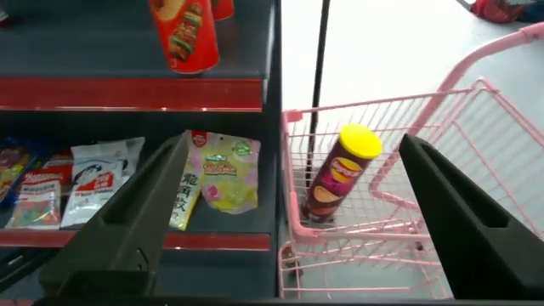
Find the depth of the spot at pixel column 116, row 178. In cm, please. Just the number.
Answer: 70.9
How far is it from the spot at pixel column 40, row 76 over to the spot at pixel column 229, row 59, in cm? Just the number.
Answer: 23.6
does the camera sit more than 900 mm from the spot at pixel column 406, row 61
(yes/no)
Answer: yes
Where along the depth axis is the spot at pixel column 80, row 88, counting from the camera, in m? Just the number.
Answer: 0.350
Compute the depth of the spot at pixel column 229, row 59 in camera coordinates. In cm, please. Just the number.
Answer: 36.2
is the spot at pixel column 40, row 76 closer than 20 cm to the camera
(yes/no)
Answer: no
